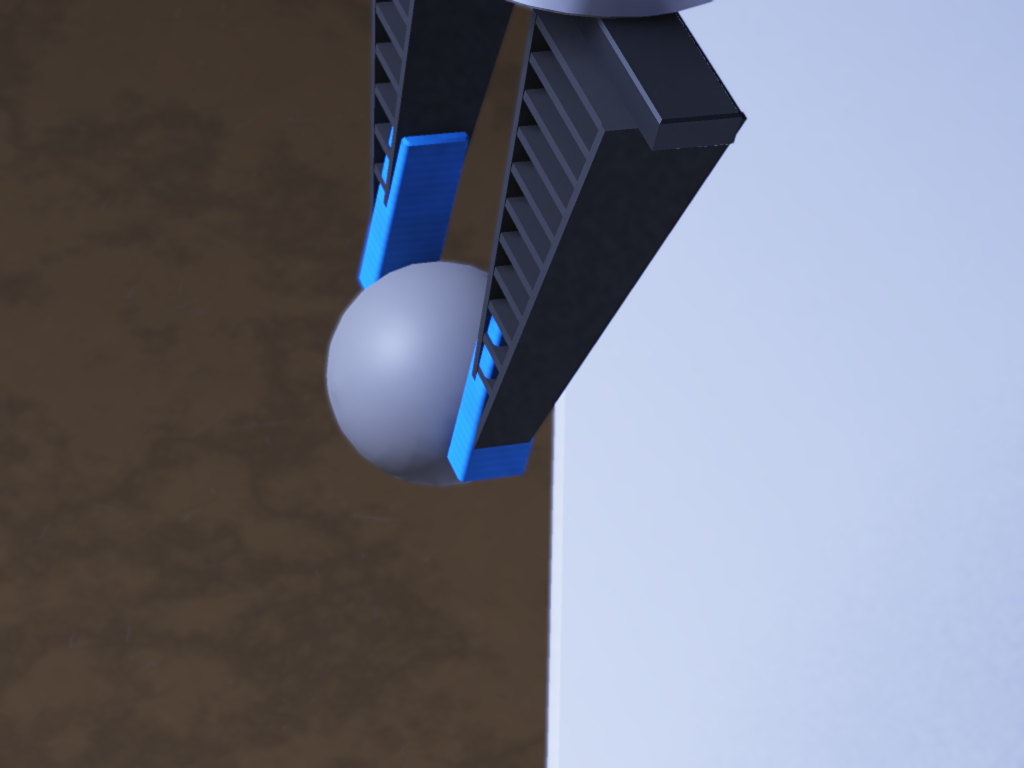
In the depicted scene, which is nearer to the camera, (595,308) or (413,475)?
(595,308)

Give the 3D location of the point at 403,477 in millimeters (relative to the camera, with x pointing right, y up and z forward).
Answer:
(-19, -16, 594)

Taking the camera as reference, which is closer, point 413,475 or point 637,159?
point 637,159

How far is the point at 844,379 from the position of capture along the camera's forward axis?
33.07 inches

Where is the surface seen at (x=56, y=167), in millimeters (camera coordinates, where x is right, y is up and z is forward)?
(-275, 131, 2041)

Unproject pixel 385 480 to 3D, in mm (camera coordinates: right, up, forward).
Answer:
(-69, -53, 1839)

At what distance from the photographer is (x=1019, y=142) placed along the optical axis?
91.5 cm

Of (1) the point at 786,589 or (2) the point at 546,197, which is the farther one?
(1) the point at 786,589

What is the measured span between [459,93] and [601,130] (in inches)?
3.55

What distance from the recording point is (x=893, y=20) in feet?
3.139

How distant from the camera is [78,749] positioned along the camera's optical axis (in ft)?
5.532

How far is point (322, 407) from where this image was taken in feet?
6.176

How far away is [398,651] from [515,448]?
3.848 feet

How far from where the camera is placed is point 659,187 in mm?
515

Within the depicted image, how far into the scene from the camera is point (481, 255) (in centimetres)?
198.6

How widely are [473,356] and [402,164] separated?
0.137 ft

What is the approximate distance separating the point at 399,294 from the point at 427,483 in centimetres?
3.5

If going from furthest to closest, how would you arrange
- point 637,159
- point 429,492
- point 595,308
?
point 429,492, point 595,308, point 637,159

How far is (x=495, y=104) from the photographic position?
6.883ft

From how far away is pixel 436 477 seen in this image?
0.590 m

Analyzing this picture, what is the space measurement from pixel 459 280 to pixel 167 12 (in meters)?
1.606

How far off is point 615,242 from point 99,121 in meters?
1.580

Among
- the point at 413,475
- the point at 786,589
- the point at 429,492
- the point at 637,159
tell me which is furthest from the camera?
the point at 429,492
